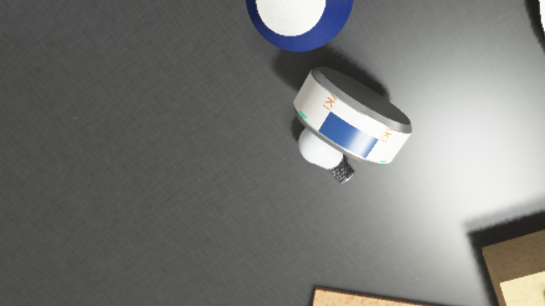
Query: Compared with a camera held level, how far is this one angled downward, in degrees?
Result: Around 69°
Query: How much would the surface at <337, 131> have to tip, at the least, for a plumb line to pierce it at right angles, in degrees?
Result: Around 13°
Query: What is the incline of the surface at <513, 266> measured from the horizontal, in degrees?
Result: Around 90°
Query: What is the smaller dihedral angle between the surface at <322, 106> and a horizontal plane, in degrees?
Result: Around 37°
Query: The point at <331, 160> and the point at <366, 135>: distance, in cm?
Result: Around 7cm
